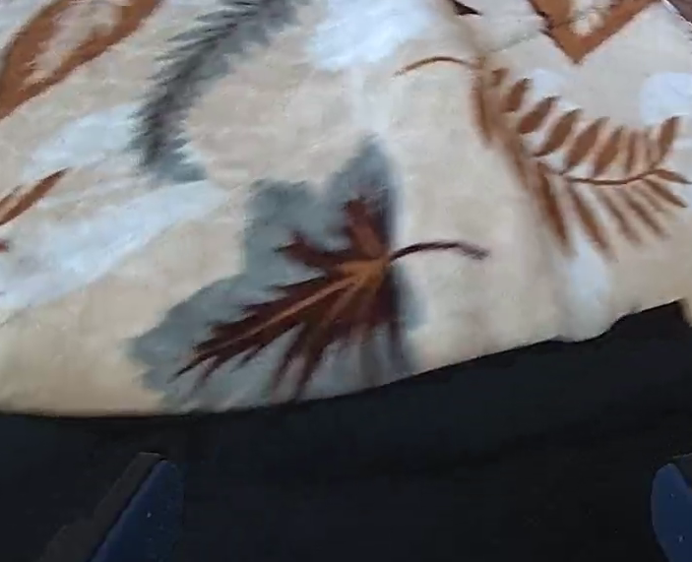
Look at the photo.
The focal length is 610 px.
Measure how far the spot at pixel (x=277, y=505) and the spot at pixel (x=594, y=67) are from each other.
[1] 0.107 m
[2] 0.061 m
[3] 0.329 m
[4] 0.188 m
[3] 0.329 m
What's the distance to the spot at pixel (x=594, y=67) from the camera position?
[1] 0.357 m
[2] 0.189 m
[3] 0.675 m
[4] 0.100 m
[1] 0.357 m
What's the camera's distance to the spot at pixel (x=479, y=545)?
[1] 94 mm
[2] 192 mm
[2] 192 mm
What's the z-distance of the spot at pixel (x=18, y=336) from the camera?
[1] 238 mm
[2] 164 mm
[1] 238 mm
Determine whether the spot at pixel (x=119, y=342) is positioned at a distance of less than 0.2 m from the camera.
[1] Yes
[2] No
[2] No
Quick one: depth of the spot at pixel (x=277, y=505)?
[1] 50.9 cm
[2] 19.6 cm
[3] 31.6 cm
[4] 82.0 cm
[2] 19.6 cm
